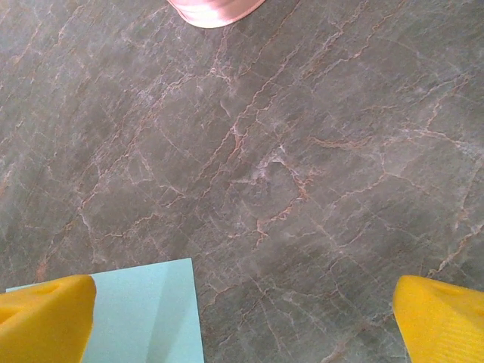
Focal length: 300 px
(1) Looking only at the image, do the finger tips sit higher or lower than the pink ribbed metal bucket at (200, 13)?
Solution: The finger tips are lower in the image.
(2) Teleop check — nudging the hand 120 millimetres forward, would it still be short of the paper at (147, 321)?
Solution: No.
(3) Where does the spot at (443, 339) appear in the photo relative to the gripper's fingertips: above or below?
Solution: The spot at (443, 339) appears below the gripper's fingertips in the photo.
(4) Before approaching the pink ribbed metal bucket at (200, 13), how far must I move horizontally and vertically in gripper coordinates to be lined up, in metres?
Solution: The alignment correction needed for the pink ribbed metal bucket at (200, 13) in the gripper's frame is 0.028 metres to the left and 0.085 metres up.
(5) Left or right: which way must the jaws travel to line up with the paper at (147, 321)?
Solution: That's left.
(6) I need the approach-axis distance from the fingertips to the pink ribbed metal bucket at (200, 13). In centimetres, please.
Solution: 14.0 centimetres ahead.
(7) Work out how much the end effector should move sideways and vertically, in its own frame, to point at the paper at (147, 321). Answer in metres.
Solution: The in-plane displacement from the gripper axis to the paper at (147, 321) amounts to 0.062 metres to the left and 0.088 metres down.
